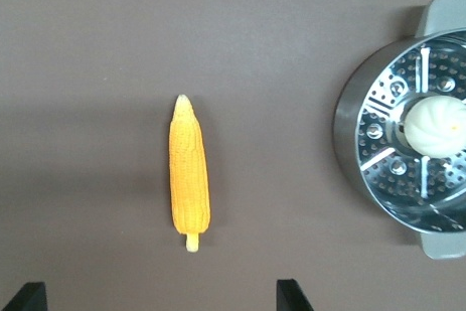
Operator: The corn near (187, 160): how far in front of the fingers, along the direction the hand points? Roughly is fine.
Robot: Still 0.33 m.
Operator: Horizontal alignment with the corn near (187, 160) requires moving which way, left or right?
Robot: It's right for the corn near (187, 160).
